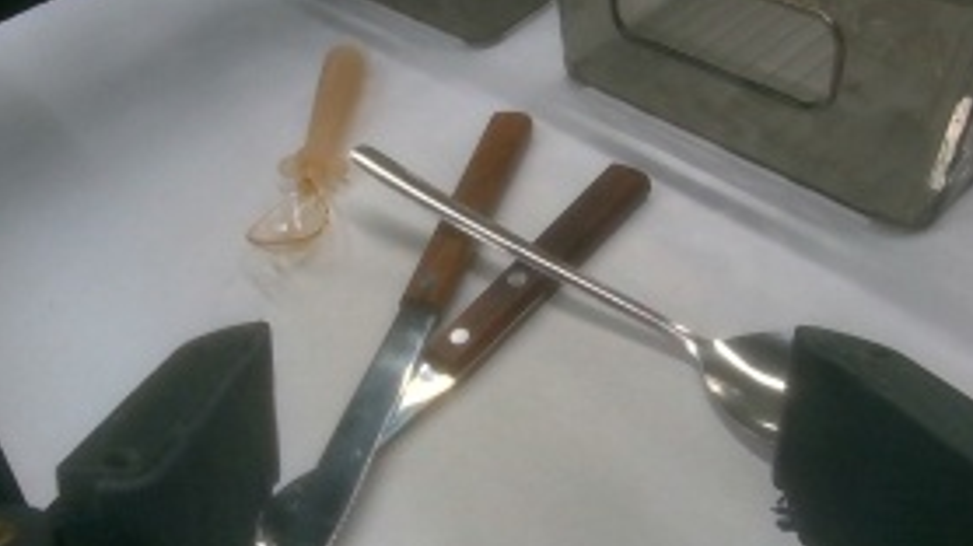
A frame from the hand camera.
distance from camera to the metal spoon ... 20.6cm
